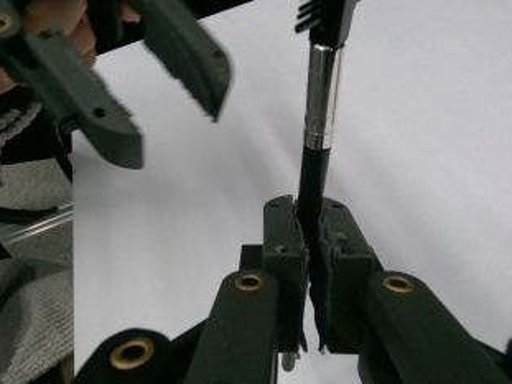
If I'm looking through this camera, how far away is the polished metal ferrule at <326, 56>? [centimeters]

6.9

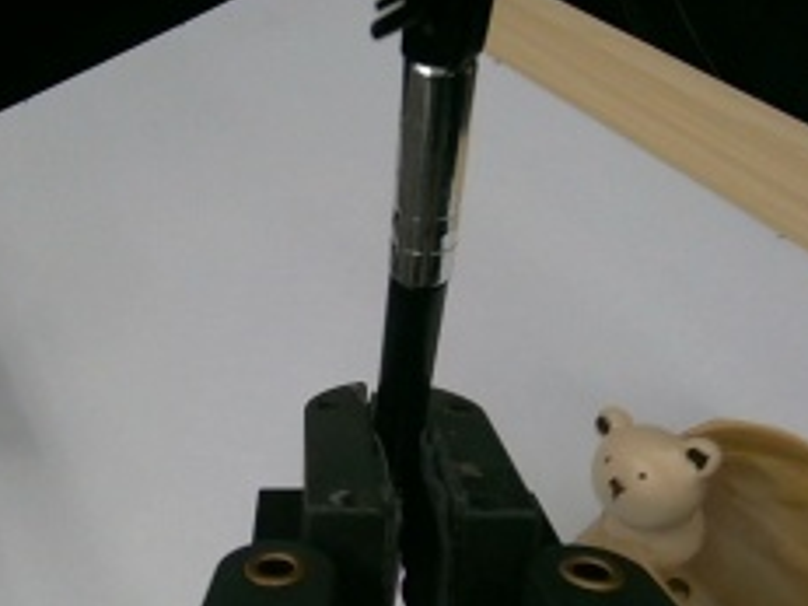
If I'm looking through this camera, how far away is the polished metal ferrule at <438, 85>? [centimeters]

6.9

